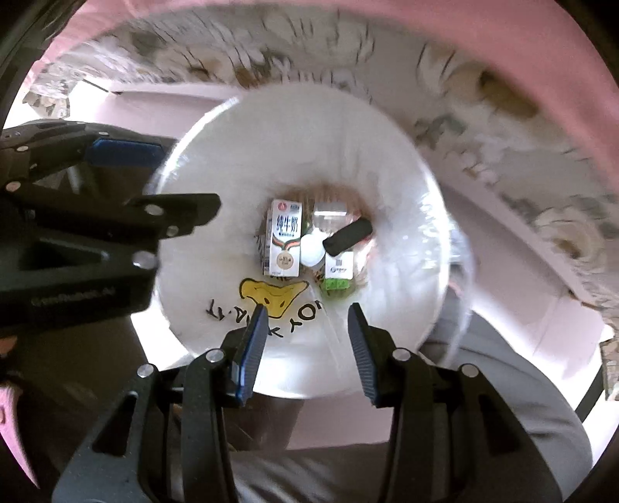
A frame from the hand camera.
I'm trying to tell which is farther from the camera, the carton @ column 285, row 243 or the bag @ column 391, row 163.
the carton
Given the surface at column 218, row 258 and the foam roll @ column 347, row 236, return the one closer to the camera.
the surface at column 218, row 258
distance the surface at column 257, row 227 and the foam roll @ column 347, row 236
(in centimeters) No need to be exact.
roughly 14 cm
What is the distance between the camera and the small box @ column 339, row 267 (centimeters)? No need to be exact.
roughly 38 cm
distance from camera to the ball @ column 312, row 250 (centimeters)? No need to be exact.
roughly 38 cm
Of the two, the surface at column 207, row 384 and the surface at column 163, row 77, which is closest to the camera?
the surface at column 207, row 384
distance from camera to the surface at column 379, row 334 (centimeters)? No need to be exact.
roughly 9 cm
Camera distance of the surface at column 257, row 227 (centimeters)? No need to be exact.
roughly 36 cm
